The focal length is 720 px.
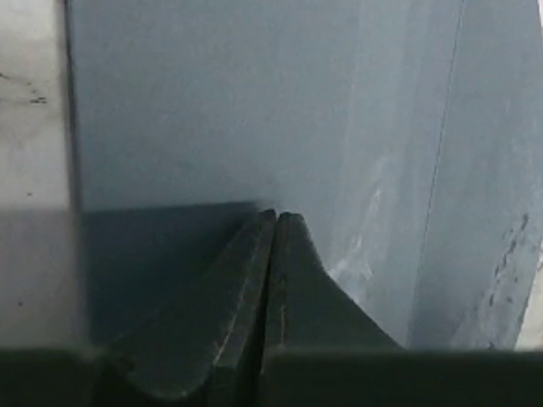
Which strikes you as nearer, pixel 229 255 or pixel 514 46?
pixel 229 255

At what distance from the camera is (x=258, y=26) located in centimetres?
13.0

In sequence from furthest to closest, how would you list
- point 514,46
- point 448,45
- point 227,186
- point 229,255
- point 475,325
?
point 475,325 > point 514,46 > point 448,45 > point 227,186 > point 229,255

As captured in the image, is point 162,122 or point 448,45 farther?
point 448,45

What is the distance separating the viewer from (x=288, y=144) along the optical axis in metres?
0.150

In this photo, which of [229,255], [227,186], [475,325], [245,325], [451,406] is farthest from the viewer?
[475,325]

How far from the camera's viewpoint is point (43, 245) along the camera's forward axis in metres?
0.118

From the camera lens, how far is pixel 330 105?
0.155m

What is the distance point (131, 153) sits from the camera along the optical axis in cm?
12.2

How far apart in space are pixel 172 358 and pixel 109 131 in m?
0.050

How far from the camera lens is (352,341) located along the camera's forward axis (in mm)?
84

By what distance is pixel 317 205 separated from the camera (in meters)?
0.166

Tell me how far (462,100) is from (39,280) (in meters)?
0.123

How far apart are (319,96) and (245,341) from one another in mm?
77

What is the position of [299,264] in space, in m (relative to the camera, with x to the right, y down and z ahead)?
(0.004, 0.009, 0.113)

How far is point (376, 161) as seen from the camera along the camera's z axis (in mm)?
176

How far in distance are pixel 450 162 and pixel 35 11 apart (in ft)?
0.431

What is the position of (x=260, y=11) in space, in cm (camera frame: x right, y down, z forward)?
(-0.2, -3.5, 12.9)

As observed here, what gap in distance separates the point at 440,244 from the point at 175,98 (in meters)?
0.119

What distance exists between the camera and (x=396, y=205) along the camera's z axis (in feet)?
0.626

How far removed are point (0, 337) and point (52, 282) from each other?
0.45 inches

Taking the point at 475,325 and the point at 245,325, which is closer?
the point at 245,325

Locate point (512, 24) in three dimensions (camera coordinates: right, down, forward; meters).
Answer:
(0.069, -0.051, 0.198)
